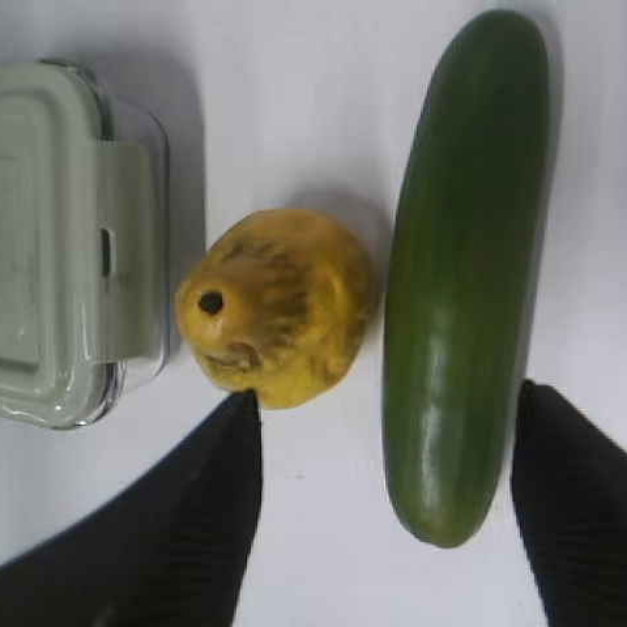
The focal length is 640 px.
Query: In which direction, left or right, would the lunch box at (50, 235) travel across the frame if it were taken away from the middle?
Result: left
Query: Would you be wrong to say the lunch box at (50, 235) is in neither the centre nor the left of the picture?
Result: yes
